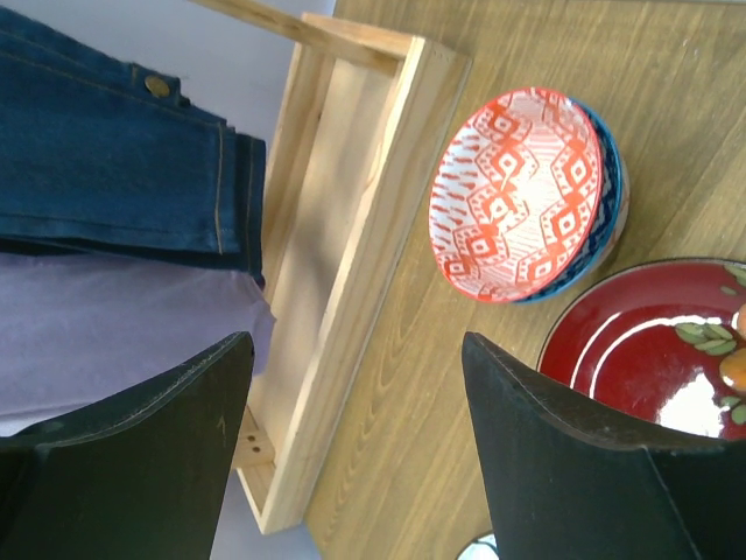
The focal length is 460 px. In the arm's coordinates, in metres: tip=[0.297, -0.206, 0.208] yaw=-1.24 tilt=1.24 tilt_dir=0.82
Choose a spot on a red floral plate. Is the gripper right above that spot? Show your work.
Red floral plate: at (648, 343)
Where the gripper would land: (615, 340)
Error right in the image ≈ 0.015 m
Error up in the image ≈ -0.002 m
Image right, in the arm's axes = (cos(yaw), sin(yaw)) = (cos(-1.24), sin(-1.24)) = (0.325, -0.946)
Image up, in the arm's axes = (-sin(yaw), cos(yaw)) = (0.946, 0.325)
Move = error right * image right + error up * image up = 0.015 * (0.325, -0.946) + (-0.002) * (0.946, 0.325) = (0.003, -0.015) m
Target = tip + move = (0.297, -0.206) + (0.003, -0.015) = (0.300, -0.221) m
Length of the move = sqrt(0.003^2 + (-0.015)^2) = 0.015 m
Lined up (within 0.02 m)? 0.015 < 0.02, so yes
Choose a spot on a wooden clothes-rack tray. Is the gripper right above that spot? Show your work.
Wooden clothes-rack tray: at (371, 92)
Where the gripper would land: (615, 340)
Error right in the image ≈ -0.239 m
Error up in the image ≈ 0.253 m
Image right, in the arm's axes = (cos(yaw), sin(yaw)) = (cos(-1.24), sin(-1.24)) = (0.325, -0.946)
Image up, in the arm's axes = (-sin(yaw), cos(yaw)) = (0.946, 0.325)
Move = error right * image right + error up * image up = -0.239 * (0.325, -0.946) + 0.253 * (0.946, 0.325) = (0.162, 0.308) m
Target = tip + move = (0.297, -0.206) + (0.162, 0.308) = (0.459, 0.102) m
Length of the move = sqrt(0.162^2 + 0.308^2) = 0.348 m
Lined up (within 0.02 m)? 0.348 >= 0.02, so no
